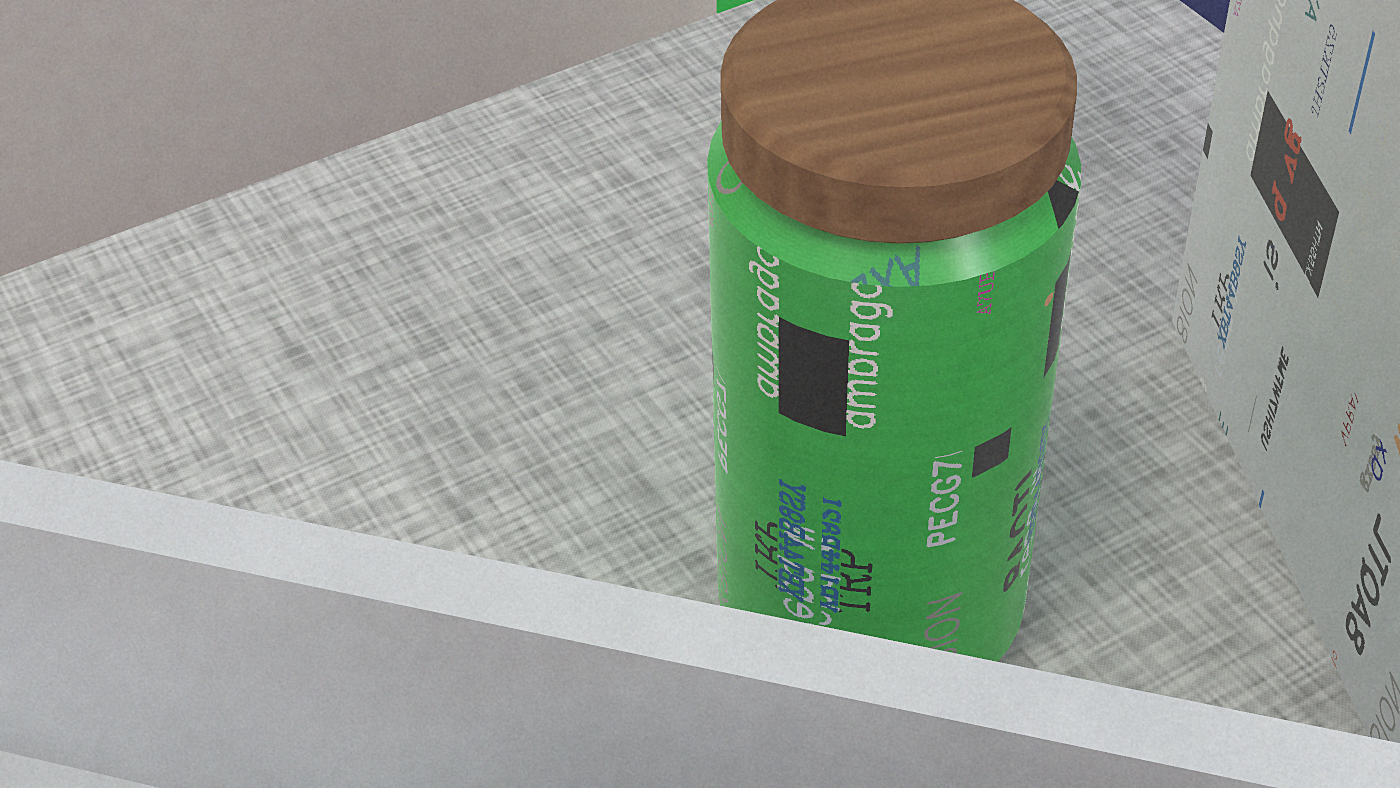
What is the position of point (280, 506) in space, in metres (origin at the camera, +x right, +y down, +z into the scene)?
(-0.090, 0.024, 0.461)

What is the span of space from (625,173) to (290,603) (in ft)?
0.701

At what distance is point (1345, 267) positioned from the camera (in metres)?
0.393

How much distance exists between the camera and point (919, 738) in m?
0.331

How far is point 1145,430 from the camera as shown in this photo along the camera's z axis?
1.547 ft

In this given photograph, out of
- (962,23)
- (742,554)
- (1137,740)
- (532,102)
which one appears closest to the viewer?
(1137,740)

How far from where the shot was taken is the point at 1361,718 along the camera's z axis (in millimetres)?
413

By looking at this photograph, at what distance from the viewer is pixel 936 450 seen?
1.190 feet

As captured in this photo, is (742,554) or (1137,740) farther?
(742,554)

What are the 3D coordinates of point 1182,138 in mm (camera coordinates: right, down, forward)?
(123, -65, 544)

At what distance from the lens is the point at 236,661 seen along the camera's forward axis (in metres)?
0.368

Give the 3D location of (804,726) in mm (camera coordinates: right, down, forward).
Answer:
(16, 52, 337)

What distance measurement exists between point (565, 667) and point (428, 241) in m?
0.202

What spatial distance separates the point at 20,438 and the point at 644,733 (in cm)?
19.7

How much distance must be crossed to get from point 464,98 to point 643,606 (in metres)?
0.519

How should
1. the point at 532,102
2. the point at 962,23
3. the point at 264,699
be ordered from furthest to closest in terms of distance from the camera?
the point at 532,102, the point at 264,699, the point at 962,23

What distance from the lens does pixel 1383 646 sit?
1.307 ft

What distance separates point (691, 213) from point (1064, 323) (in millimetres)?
96

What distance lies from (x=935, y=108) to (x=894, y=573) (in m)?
0.091

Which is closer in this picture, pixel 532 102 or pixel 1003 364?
pixel 1003 364

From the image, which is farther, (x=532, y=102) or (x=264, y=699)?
(x=532, y=102)

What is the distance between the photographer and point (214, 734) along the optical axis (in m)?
0.387

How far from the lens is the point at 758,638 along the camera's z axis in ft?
1.106
